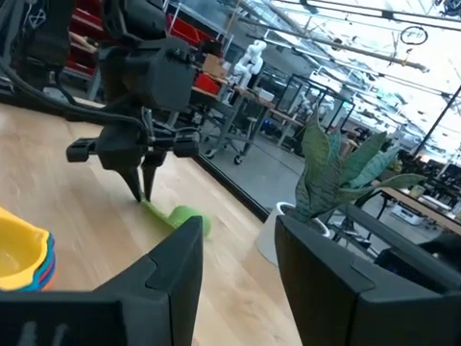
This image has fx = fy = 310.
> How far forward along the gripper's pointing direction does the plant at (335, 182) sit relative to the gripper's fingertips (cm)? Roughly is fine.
31
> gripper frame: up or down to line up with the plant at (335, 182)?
down
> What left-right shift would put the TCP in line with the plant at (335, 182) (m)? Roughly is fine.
0.17 right
